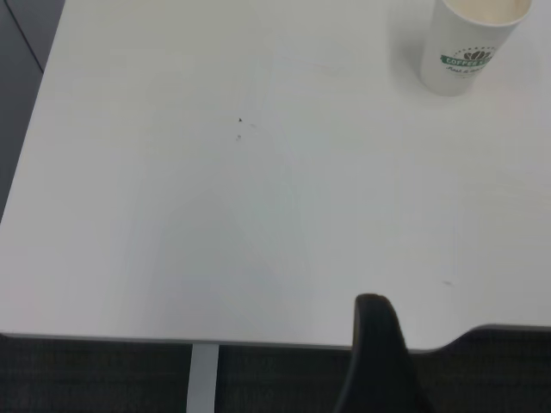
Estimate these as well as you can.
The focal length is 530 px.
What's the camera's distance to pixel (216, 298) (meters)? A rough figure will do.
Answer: 0.48 m
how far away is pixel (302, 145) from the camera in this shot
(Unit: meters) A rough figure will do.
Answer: 0.56 m
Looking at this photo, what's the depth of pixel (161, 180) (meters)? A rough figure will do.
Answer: 0.53 m
